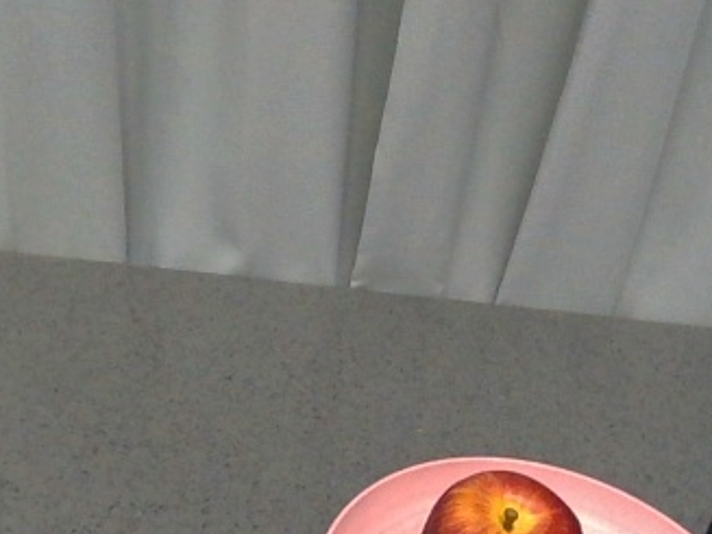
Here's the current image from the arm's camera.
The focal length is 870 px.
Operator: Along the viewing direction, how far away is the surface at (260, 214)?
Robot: Around 29.3 inches.
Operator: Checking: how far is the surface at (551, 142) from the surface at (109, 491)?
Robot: Around 16.6 inches.
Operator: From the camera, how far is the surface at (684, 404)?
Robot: Around 26.3 inches.
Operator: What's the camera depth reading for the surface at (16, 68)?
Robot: Around 27.1 inches.
